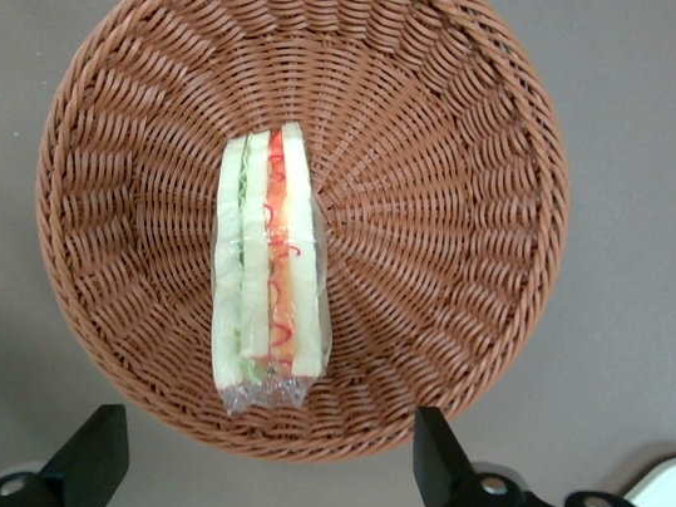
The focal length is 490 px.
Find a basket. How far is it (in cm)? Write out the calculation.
Pixel: (445, 138)
Edge pixels: (36, 205), (568, 205)
Size in pixels = 568 - 36 = 532 px
Real size ≈ 29.0 cm
Depth = focal length * real size / size in pixels = 490 * 29.0 / 532 = 26.7 cm
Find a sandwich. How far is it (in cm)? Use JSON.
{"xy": [267, 276], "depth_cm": 22.8}
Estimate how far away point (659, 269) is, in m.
0.325
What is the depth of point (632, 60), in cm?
30.0
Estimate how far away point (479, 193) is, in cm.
30.0
